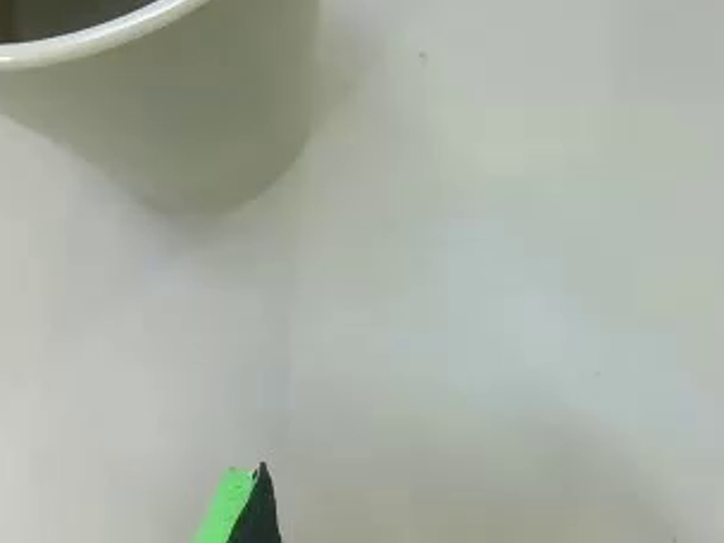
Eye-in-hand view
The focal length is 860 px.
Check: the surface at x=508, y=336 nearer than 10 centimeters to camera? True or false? false
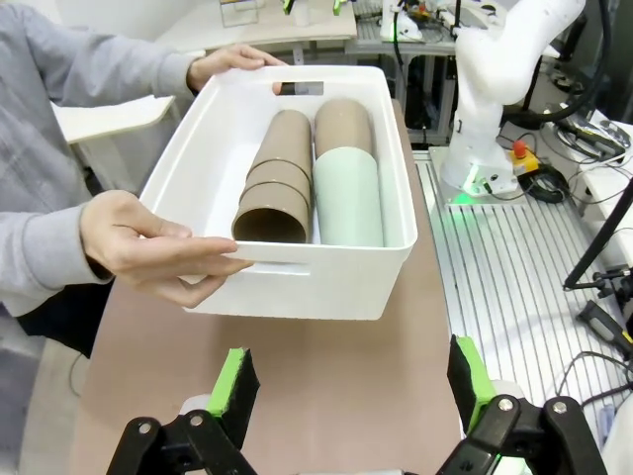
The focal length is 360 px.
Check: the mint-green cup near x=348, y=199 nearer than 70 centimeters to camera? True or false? true
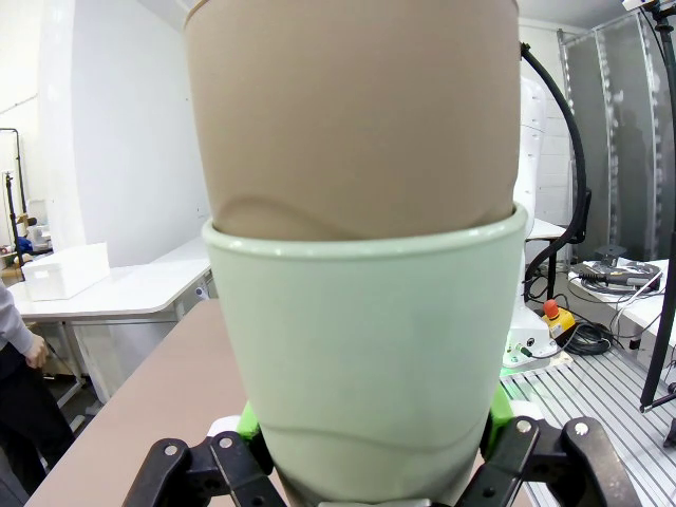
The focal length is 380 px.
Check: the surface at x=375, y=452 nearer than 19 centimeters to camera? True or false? true
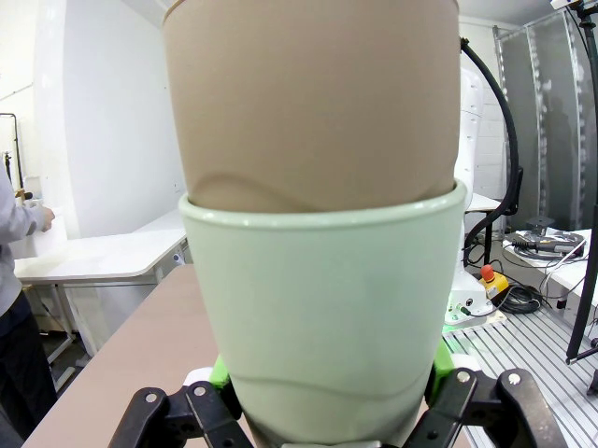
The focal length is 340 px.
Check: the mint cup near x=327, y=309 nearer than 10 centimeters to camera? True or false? true
